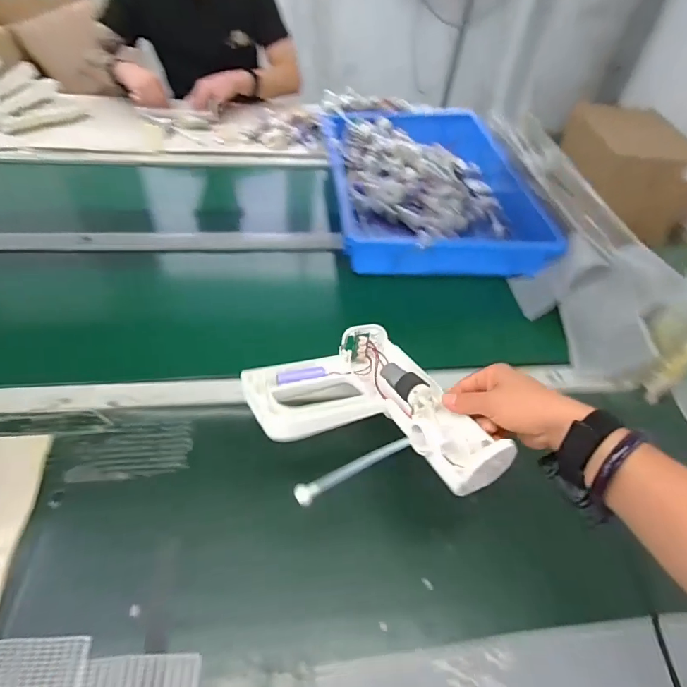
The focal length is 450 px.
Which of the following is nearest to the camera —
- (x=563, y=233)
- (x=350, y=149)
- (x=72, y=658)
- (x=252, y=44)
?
(x=72, y=658)

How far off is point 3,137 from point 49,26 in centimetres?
37.9

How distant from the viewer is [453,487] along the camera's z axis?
38.0cm

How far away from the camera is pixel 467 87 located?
2.41 m

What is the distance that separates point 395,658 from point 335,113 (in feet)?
3.53

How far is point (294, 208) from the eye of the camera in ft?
6.76

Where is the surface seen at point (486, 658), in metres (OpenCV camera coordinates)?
(0.132, 0.290, 0.411)

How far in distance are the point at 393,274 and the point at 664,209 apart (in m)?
1.63

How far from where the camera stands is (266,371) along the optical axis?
18.21 inches

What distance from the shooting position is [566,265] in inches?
28.24

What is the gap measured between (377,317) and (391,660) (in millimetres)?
503

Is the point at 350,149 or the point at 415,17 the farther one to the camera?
the point at 415,17

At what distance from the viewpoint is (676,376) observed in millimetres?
588

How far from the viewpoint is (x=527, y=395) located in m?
0.40

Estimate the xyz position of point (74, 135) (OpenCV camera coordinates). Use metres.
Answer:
(-0.655, -0.507, 1.086)

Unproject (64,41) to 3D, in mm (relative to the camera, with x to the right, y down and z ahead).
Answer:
(-760, -823, 1215)

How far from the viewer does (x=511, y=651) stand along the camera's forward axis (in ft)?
1.36

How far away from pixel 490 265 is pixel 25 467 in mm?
688

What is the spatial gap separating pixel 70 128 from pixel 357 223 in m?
0.80

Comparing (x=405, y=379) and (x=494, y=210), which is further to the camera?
(x=494, y=210)

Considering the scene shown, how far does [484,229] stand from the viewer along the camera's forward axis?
884mm

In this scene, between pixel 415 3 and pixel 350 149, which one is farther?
pixel 415 3

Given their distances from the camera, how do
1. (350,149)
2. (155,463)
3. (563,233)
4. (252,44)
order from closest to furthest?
(155,463), (563,233), (350,149), (252,44)
